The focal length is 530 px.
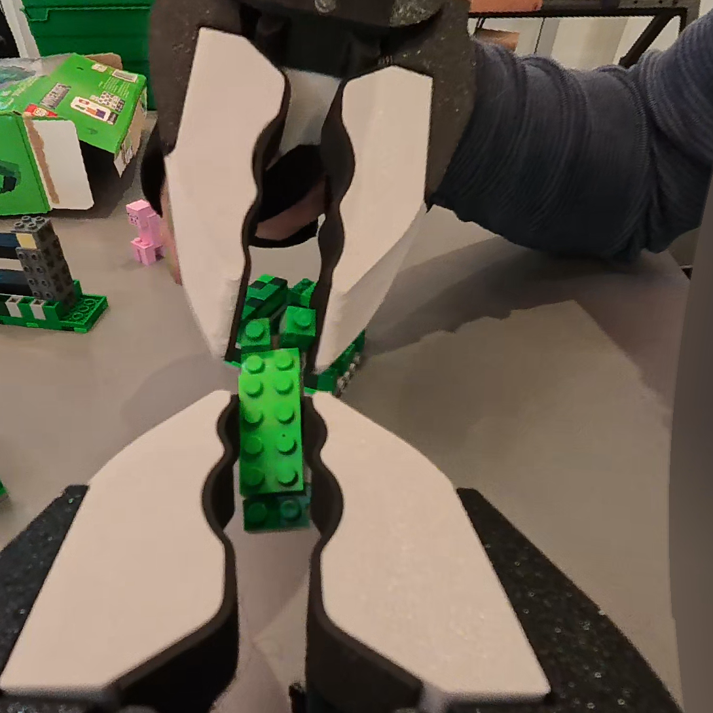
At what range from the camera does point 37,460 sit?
21.9 cm

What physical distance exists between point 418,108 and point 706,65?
0.709ft

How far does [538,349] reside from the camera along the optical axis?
0.32 m

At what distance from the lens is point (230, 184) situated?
144mm

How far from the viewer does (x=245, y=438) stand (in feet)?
0.42

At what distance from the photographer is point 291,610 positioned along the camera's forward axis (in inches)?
6.96

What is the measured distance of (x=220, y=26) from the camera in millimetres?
160

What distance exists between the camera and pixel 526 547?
3.34 inches

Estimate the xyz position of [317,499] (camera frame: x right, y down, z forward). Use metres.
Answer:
(-0.008, 0.028, 0.100)

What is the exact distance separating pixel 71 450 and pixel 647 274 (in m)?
0.37

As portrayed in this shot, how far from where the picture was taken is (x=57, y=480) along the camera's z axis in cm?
21.2

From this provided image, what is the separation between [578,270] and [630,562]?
9.07 inches

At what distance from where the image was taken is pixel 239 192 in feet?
0.47

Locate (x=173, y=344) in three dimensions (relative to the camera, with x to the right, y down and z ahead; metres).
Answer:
(-0.108, -0.006, 0.299)

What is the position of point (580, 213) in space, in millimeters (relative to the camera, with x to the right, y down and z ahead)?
(122, -76, 341)
